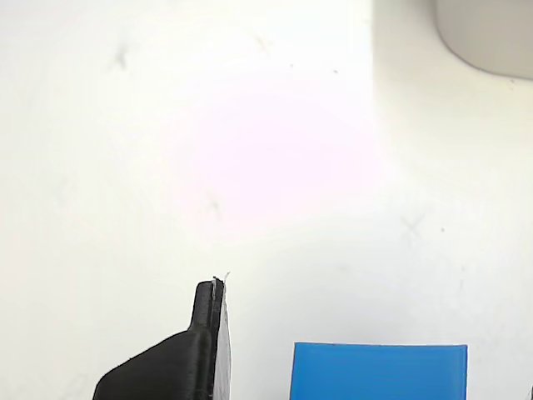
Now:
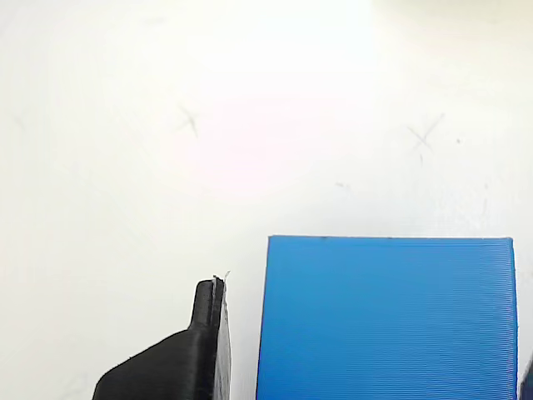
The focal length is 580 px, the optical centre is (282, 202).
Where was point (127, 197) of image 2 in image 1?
[166, 279]
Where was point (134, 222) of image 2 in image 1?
[172, 300]
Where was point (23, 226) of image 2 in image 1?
[73, 296]
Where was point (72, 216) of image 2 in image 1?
[118, 291]
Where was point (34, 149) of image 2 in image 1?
[79, 228]
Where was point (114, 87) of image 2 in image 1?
[149, 177]
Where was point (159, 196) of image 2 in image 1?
[193, 279]
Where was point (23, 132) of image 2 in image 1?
[68, 212]
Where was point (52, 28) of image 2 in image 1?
[88, 111]
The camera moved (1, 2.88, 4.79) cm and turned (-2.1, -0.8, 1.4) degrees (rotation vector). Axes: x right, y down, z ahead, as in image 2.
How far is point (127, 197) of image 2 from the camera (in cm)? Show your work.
Match in image 1: (166, 279)
Lens distortion: small
Corrected for the turn = (166, 279) rotated by (2.1, 0.8, -1.4) degrees = (177, 260)
Shift in y = 260 - 197 = 63 px
Pixels from centre = 260 - 202 = 58 px
Depth = (focal length × move down - pixels from centre × move ahead) / shift = (580 × 2.88 - 58 × 4.79) / 63 = (1670.4 - 277.82) / 63 = 1392.58 / 63 = 22.1 cm
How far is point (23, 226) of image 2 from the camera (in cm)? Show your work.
Match in image 1: (73, 296)
Lens distortion: too large to triangulate
Depth by eye ≈ 21.4 cm
